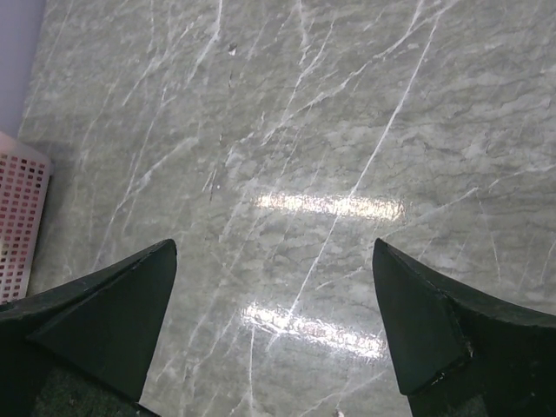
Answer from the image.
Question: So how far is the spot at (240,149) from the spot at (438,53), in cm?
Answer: Somewhere around 20.5 cm.

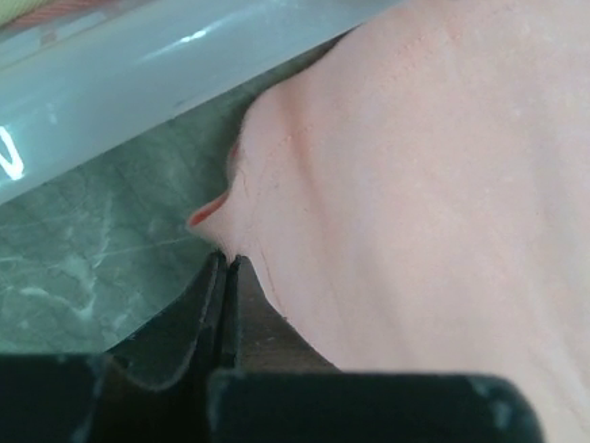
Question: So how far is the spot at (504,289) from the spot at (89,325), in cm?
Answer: Somewhere around 17.3 cm.

